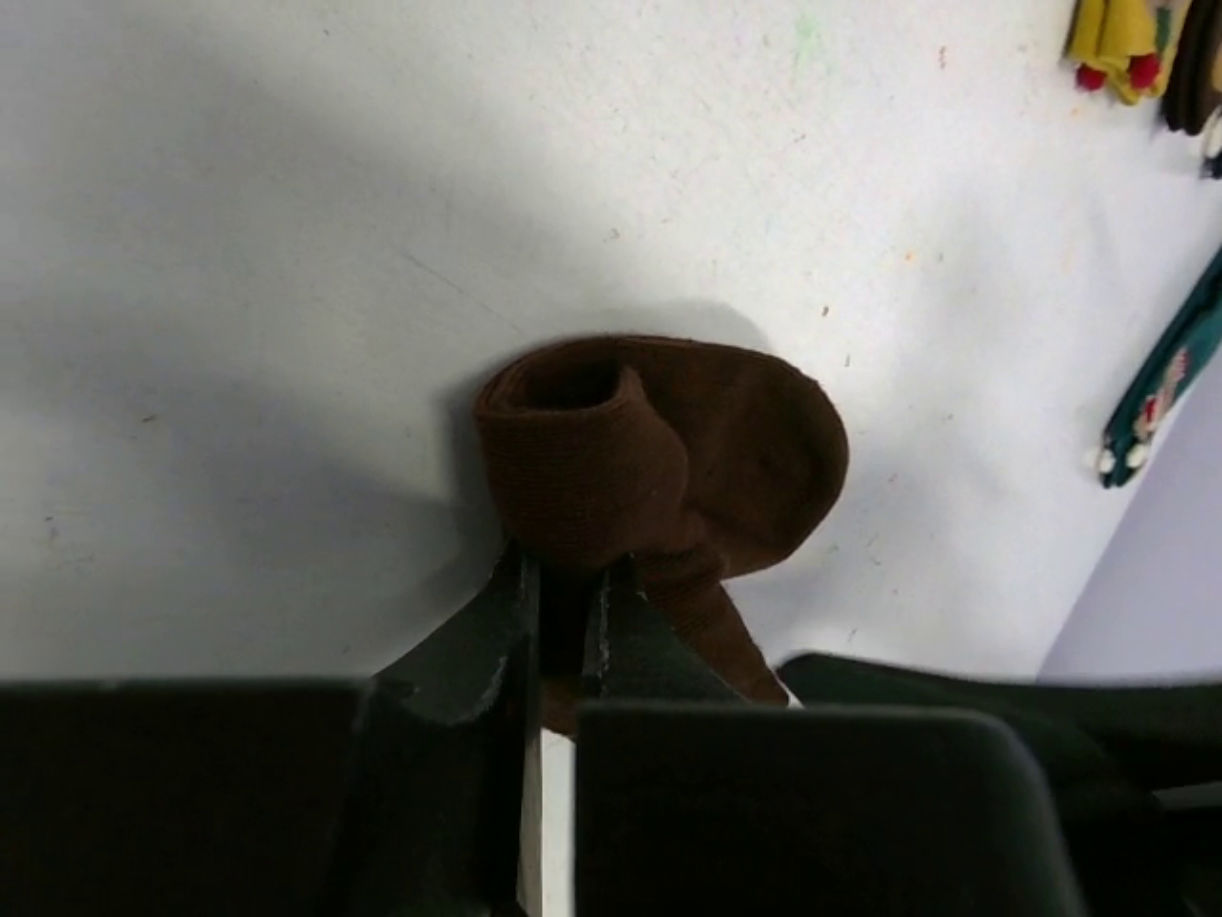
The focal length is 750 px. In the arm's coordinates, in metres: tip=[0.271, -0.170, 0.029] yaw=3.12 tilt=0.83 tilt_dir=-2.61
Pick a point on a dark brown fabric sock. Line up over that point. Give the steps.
Dark brown fabric sock: at (722, 472)
Where the gripper would land: (509, 506)
Gap right in the picture ≈ 0.048 m
Gap up in the picture ≈ 0.000 m
Picture right, in the arm's axes = (cos(yaw), sin(yaw)) = (cos(3.12), sin(3.12)) = (-1.000, 0.022)
Picture up, in the arm's axes = (-sin(yaw), cos(yaw)) = (-0.022, -1.000)
Move = gap right × picture right + gap up × picture up = 0.048 × (-1.000, 0.022) + 0.000 × (-0.022, -1.000) = (-0.048, 0.001) m
Goal = tip + move = (0.271, -0.170) + (-0.048, 0.001) = (0.223, -0.169) m
Length of the move = √((-0.048)² + 0.001²) = 0.048 m
Lined up already (within 0.02 m)? 0.048 ≥ 0.02, so no
